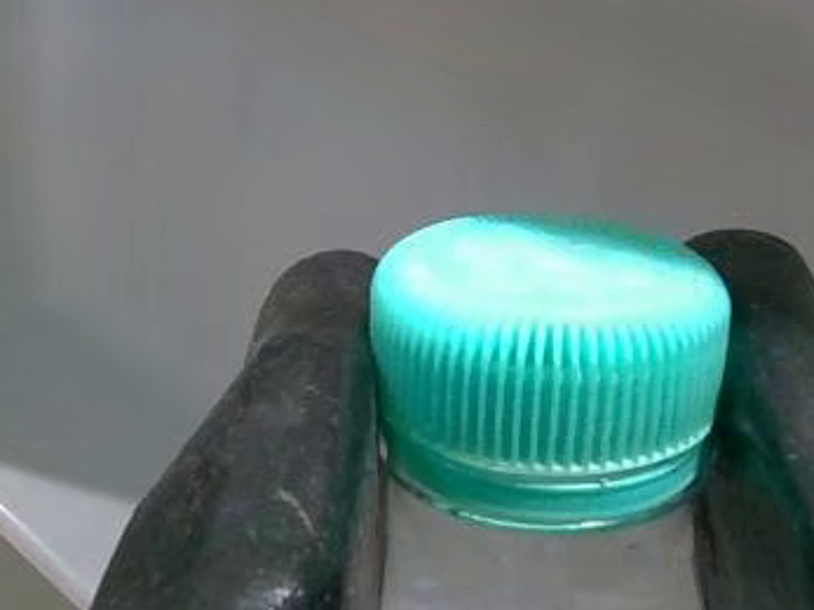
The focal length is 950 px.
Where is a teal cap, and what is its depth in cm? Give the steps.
Position in the image: (550, 348)
Edges: (378, 373), (721, 373)
Size in the image = 721 - 378 = 343 px
Actual size ≈ 2.6 cm
Distance from the camera = focal length × actual size / size in the image = 950 × 2.6 / 343 = 7.2 cm
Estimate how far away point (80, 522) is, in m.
0.264
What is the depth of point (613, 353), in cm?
6.7
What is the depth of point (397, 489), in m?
0.076
